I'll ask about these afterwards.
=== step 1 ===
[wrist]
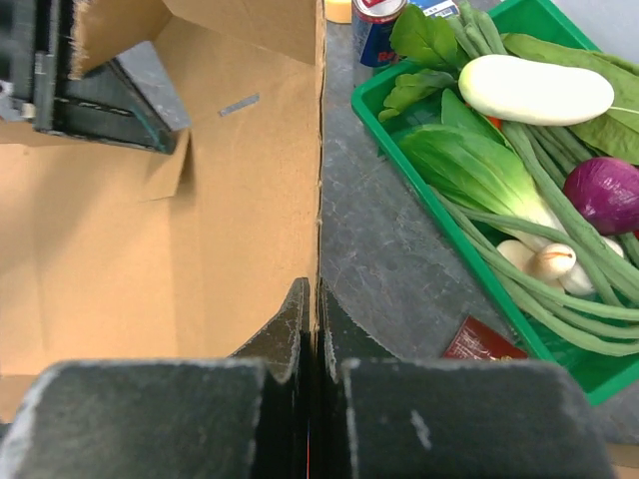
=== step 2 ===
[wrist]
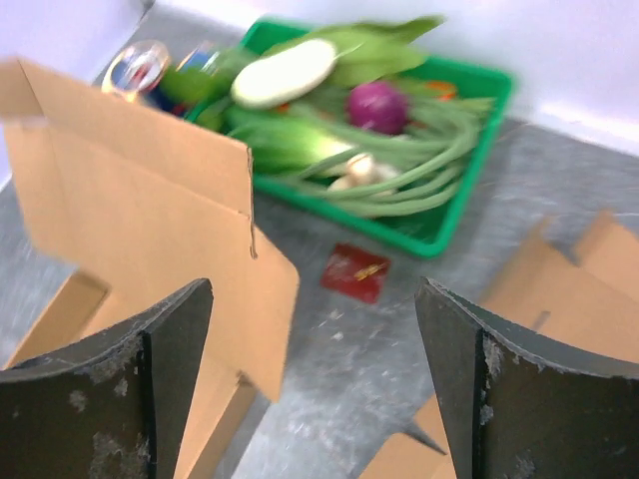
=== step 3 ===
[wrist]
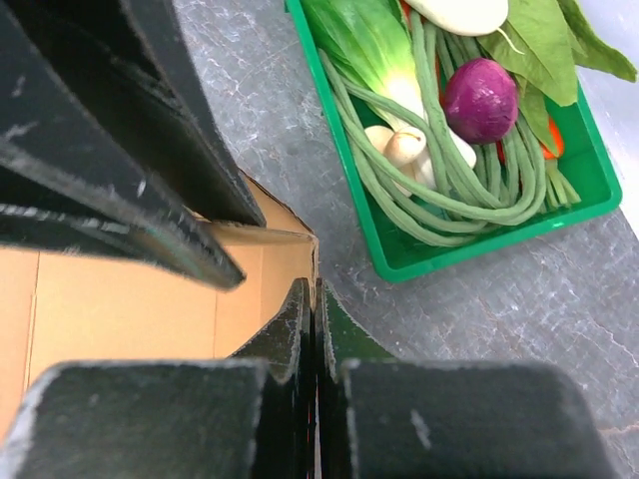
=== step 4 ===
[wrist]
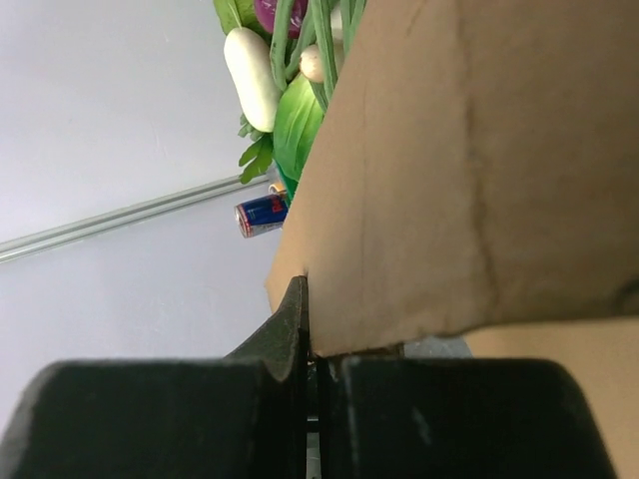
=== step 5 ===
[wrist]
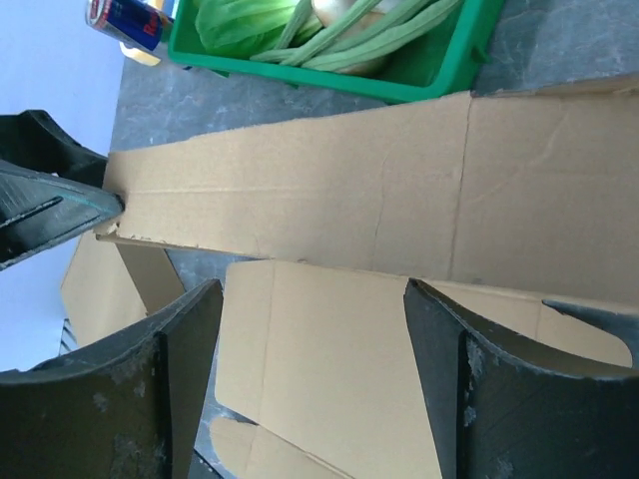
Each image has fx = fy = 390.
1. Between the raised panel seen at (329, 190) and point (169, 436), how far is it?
about 4 inches
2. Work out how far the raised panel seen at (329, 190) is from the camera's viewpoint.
about 6 inches
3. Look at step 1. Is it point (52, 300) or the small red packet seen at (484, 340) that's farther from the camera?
the small red packet seen at (484, 340)
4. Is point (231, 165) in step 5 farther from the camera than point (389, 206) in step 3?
nope
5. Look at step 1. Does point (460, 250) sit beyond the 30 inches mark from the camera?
nope
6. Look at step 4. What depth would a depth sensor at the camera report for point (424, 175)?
about 3 inches
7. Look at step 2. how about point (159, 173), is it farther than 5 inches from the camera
yep
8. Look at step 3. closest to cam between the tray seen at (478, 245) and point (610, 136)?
the tray seen at (478, 245)
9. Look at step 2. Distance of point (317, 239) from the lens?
about 19 inches
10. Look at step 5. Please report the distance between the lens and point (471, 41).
about 10 inches
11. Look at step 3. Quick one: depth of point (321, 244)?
about 16 inches
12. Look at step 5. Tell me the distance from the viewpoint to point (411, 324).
about 6 inches
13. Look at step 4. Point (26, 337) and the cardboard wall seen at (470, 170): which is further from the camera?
point (26, 337)
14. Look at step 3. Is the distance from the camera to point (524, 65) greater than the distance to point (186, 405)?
yep
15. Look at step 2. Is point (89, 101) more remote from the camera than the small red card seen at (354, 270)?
nope
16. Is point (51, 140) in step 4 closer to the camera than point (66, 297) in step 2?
nope
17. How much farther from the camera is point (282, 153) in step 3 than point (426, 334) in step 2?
11 inches
